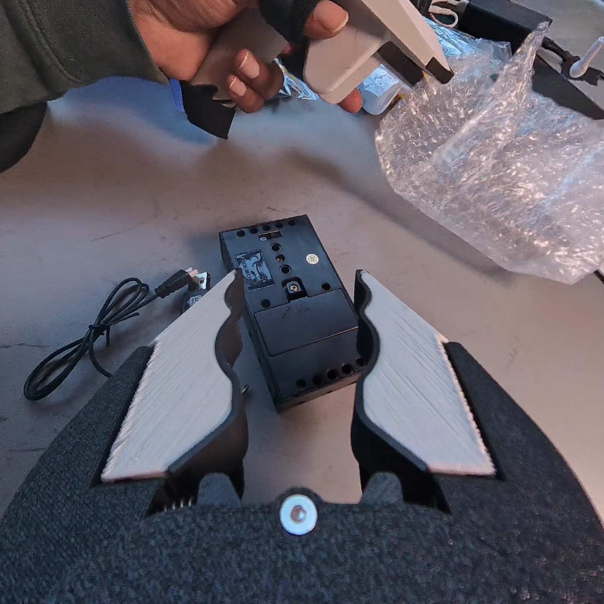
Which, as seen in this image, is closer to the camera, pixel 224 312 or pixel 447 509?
pixel 447 509

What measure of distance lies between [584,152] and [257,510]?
270 mm

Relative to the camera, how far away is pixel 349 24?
0.176m

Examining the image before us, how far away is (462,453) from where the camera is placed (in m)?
0.065

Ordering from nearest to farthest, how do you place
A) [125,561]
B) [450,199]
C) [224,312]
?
[125,561], [224,312], [450,199]

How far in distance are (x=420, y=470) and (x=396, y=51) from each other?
27.1cm

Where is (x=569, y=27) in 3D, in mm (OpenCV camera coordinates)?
(2049, -2107, 2527)

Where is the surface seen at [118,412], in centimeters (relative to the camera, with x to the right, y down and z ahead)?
(-4.1, 2.5, 7.2)

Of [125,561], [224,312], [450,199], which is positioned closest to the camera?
[125,561]

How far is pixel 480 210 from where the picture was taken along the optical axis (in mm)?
208

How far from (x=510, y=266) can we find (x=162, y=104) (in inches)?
11.95

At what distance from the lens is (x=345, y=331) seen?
6.63 inches

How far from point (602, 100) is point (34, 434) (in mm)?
629

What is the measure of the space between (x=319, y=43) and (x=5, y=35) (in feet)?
0.574

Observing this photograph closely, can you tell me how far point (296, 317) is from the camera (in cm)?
16.8

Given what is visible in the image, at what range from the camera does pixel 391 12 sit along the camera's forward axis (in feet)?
0.537

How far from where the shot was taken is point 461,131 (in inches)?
7.82

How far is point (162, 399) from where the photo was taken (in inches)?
2.97

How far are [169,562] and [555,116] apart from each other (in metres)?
0.286

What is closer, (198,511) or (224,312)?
(198,511)

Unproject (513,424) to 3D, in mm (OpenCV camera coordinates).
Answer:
(46, 27, 70)

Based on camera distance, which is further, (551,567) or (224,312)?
(224,312)

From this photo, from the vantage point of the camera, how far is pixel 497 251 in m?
0.216
